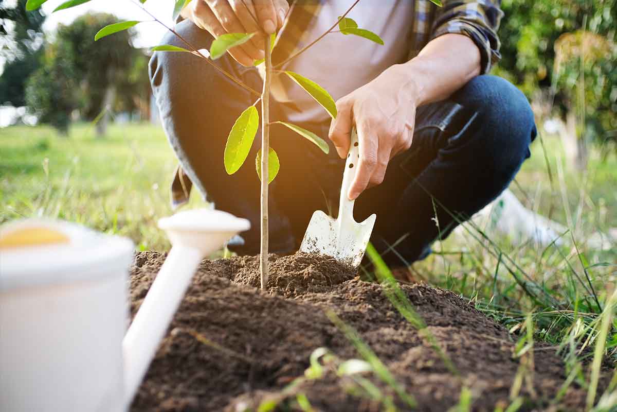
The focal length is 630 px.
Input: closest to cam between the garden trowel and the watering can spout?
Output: The watering can spout
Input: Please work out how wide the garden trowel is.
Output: About 7.4 centimeters
